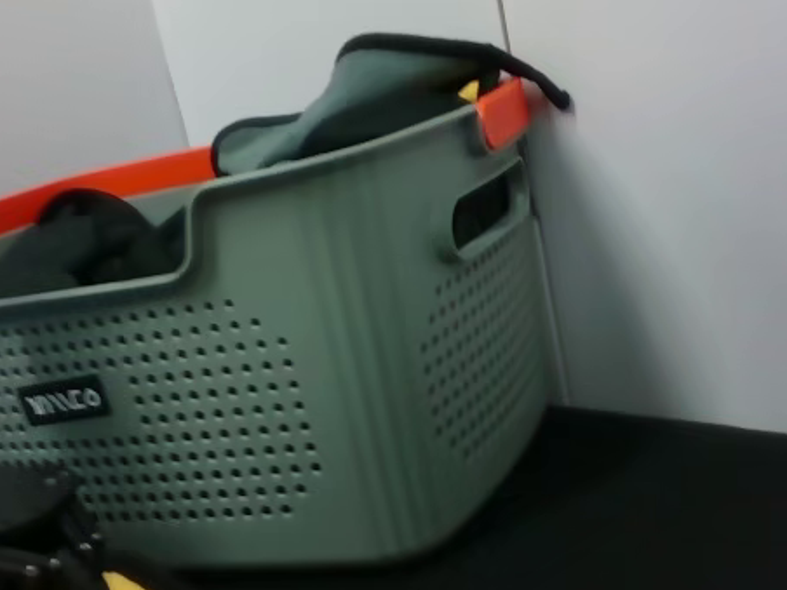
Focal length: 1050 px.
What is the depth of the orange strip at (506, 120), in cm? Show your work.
True size ~ 2.7 cm
Endpoints: (497, 87), (512, 141)
Apparent size = sqrt((512 - 497)**2 + (141 - 87)**2) = 56 px
Depth = focal length * true size / apparent size = 1050 * 2.7 / 56 = 50.6 cm
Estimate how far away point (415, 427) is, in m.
0.466
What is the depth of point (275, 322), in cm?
44.6
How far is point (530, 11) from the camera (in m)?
0.559
